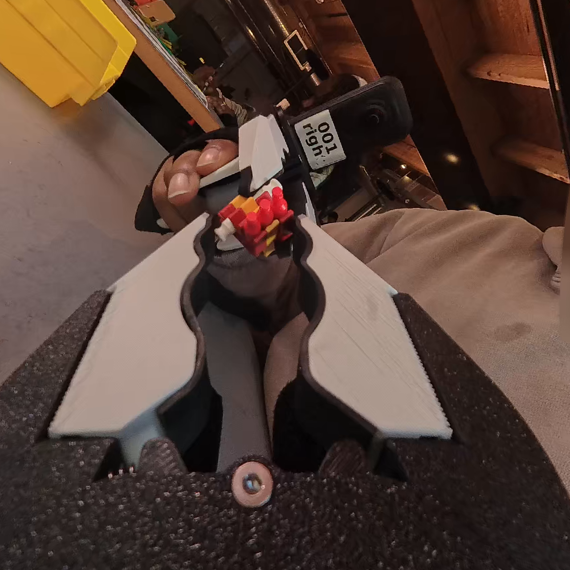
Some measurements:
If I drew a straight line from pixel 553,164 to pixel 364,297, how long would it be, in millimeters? 5027
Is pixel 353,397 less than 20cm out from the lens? Yep
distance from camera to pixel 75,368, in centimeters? 7.3
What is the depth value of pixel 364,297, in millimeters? 97
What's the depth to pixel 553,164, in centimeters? 400.9
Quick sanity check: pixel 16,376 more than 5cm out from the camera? Yep
